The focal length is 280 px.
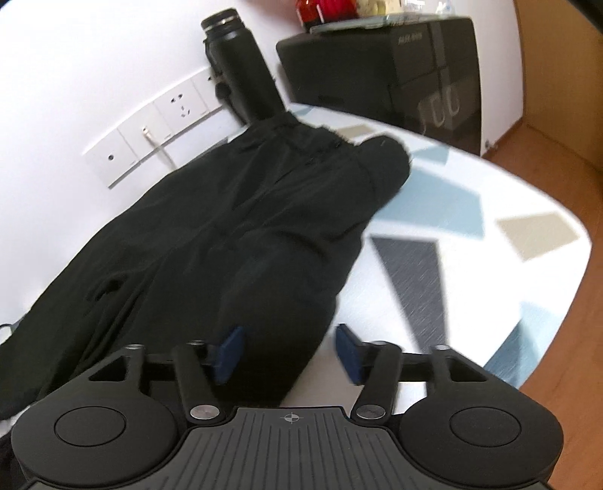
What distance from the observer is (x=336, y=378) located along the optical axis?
0.167 m

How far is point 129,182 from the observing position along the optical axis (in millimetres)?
479

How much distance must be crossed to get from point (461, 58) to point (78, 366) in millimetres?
725

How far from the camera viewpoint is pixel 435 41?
28.7 centimetres

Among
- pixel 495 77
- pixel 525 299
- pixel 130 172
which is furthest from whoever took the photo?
pixel 495 77

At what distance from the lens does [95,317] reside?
23.8 cm

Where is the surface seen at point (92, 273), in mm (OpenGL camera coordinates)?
(-311, -23, -360)

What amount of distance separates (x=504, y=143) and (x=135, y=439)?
1.981m

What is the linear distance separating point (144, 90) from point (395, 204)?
0.484m

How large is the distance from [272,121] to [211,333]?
0.359 meters

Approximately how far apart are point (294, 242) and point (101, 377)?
6.64 inches

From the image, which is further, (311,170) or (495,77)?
(495,77)

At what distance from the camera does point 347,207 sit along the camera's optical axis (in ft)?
0.720

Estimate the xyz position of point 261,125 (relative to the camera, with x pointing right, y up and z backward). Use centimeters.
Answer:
(-4.9, 22.1, -42.4)

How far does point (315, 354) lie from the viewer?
18.2 centimetres

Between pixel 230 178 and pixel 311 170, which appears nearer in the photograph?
pixel 311 170

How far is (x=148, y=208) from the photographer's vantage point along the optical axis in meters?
0.404

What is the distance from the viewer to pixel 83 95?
1.111 ft

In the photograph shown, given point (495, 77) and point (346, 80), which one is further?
point (495, 77)

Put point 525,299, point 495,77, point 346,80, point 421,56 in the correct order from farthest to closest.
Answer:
point 495,77 > point 346,80 > point 421,56 > point 525,299

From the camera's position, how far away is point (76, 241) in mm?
466

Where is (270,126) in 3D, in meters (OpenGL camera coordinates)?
(-0.033, 0.210, -0.409)

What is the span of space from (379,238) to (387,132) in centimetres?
19.4
